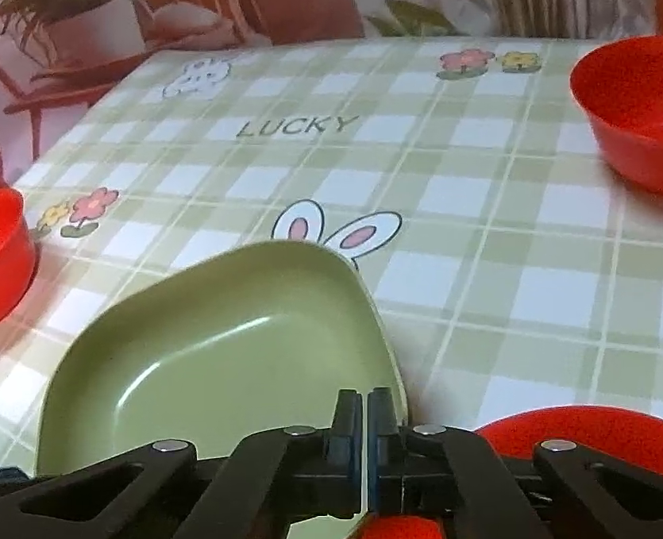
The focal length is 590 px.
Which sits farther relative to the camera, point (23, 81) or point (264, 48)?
point (23, 81)

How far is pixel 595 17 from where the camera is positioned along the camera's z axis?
1.485ft

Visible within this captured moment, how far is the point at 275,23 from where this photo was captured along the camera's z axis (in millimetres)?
601

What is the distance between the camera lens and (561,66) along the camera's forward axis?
1.303 feet

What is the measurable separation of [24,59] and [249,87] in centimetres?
43.3

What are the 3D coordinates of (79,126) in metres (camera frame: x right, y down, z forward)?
(-0.262, -0.145, 0.565)

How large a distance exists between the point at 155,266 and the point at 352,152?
14.4 cm

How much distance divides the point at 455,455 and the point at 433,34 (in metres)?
0.530

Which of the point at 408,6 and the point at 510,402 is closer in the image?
the point at 510,402

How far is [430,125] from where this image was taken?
14.99 inches

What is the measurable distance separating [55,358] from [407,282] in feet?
0.682

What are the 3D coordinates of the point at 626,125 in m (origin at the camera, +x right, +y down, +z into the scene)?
(0.170, -0.084, 0.310)

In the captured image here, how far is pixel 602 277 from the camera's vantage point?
255 millimetres

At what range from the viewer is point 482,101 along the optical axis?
1.268ft

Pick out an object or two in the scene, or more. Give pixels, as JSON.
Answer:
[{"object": "red bowl", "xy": [622, 447]}]

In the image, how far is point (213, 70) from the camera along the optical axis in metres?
0.556

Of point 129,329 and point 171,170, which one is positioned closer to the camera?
point 129,329

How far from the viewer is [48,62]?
2.340ft
